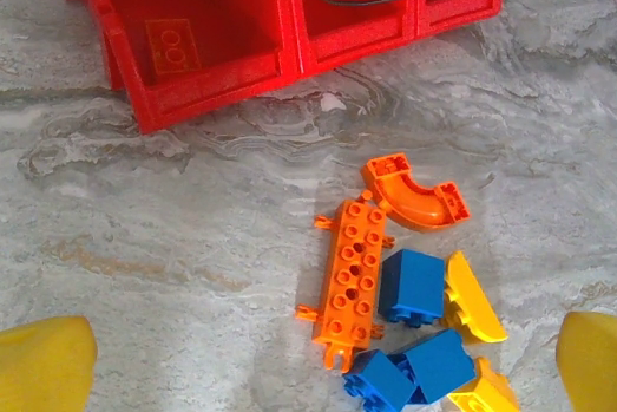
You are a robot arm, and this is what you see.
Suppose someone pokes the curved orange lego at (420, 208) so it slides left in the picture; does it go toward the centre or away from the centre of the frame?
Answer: toward the centre
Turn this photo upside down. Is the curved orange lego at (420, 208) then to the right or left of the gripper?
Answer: left
